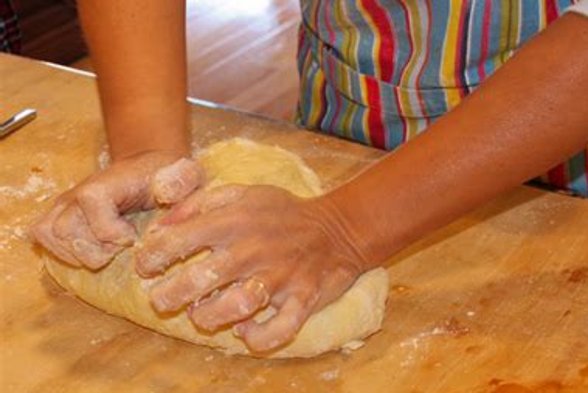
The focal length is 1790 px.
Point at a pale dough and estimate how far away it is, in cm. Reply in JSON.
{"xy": [238, 170], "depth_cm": 153.8}
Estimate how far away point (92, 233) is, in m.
1.461
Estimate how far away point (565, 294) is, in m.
1.501
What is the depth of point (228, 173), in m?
1.537
